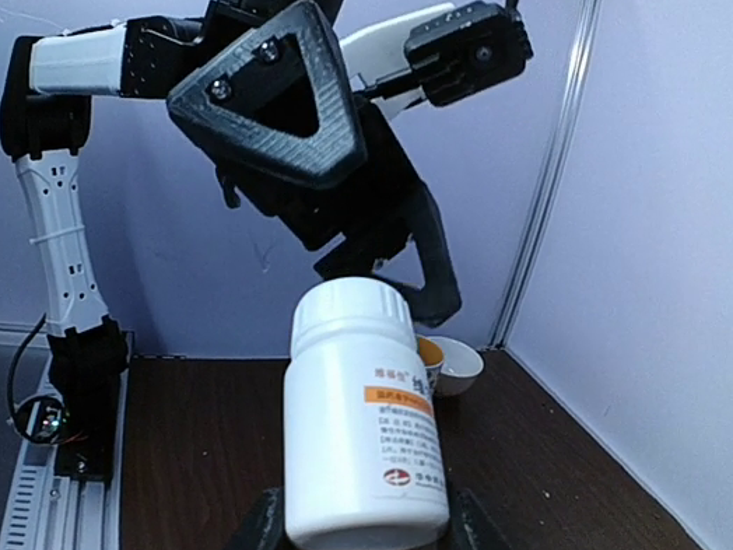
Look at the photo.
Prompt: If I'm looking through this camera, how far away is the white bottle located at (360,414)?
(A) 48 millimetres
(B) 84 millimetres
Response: (B)

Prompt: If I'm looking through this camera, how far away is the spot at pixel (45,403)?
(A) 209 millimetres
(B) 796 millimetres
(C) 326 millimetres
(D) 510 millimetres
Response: (D)

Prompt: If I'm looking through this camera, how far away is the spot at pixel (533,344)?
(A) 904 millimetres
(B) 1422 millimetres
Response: (A)

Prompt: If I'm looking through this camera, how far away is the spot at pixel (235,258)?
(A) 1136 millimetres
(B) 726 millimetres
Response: (B)

